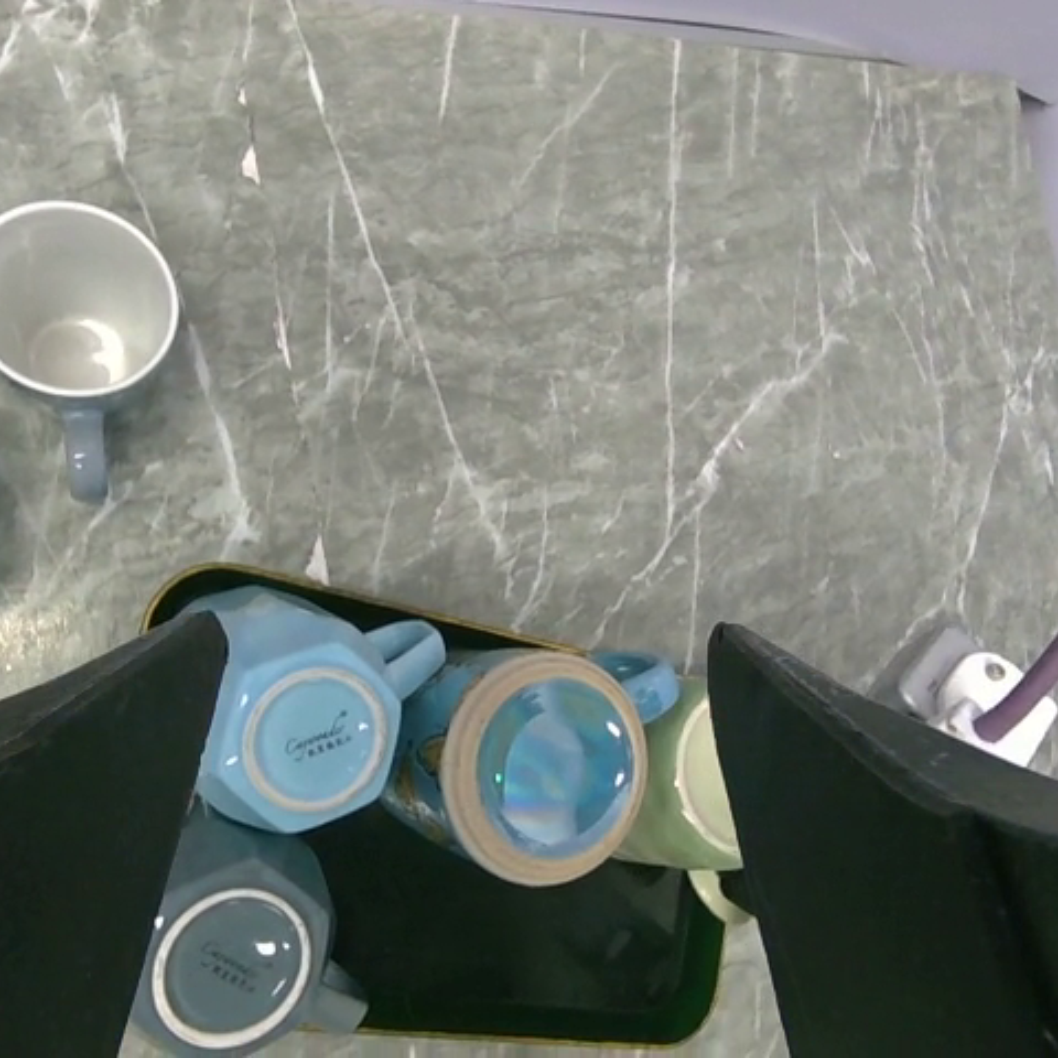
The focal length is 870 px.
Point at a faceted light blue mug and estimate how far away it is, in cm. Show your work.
Position in the image: (305, 732)
Edges: (275, 831), (322, 611)
Size in pixels = √((322 − 275)² + (831 − 611)²) = 225 px
Actual size ≈ 7.3 cm
Distance = focal length × actual size ÷ size in pixels = 870 × 7.3 ÷ 225 = 28.2 cm
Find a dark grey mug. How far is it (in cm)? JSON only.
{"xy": [241, 970], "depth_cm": 26.3}
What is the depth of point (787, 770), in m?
0.107
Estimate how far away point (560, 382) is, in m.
0.468
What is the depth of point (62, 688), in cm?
10.7
